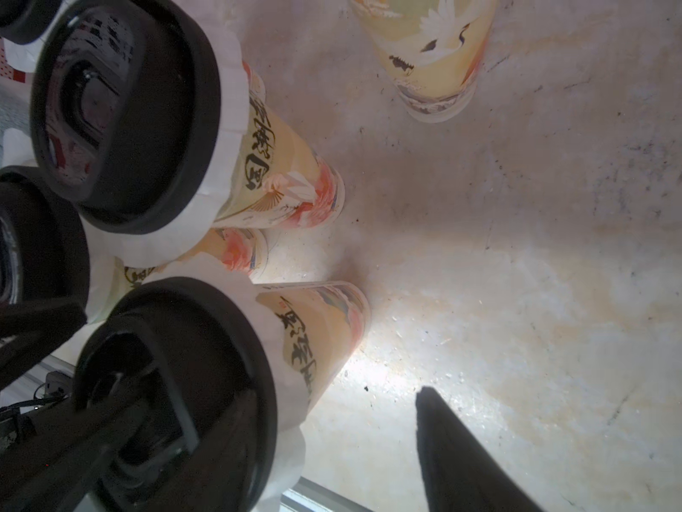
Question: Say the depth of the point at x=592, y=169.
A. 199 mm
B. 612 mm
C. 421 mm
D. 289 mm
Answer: A

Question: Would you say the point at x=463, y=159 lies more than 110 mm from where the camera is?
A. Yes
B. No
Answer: A

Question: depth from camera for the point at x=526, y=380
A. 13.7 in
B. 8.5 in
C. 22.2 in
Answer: B

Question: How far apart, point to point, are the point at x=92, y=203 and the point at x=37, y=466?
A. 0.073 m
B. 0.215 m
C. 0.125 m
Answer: A

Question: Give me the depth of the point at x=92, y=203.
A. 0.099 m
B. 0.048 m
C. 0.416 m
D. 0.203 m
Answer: A

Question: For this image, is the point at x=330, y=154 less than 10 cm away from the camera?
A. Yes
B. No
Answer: B

